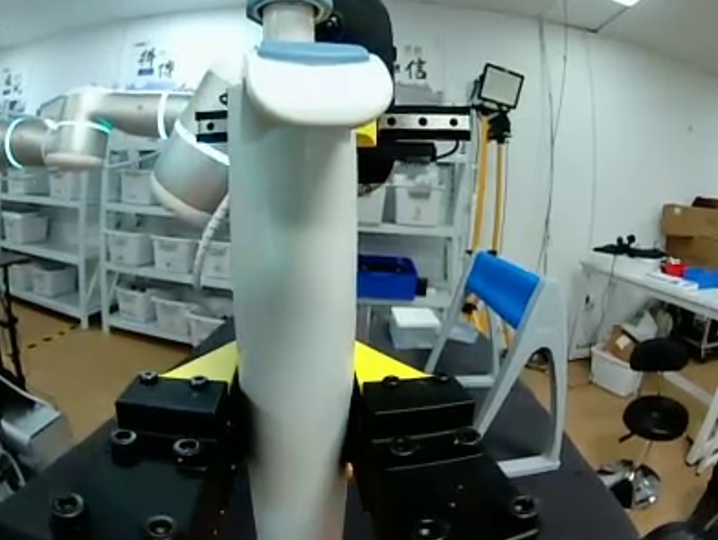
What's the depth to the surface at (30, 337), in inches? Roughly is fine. Approximately 77 inches.
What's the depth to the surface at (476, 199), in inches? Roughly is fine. Approximately 84 inches.
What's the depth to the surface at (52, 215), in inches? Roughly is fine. Approximately 106 inches.
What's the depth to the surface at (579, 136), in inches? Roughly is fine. Approximately 102 inches.
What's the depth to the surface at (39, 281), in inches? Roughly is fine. Approximately 93 inches.
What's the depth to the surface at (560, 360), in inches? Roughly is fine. Approximately 16 inches.
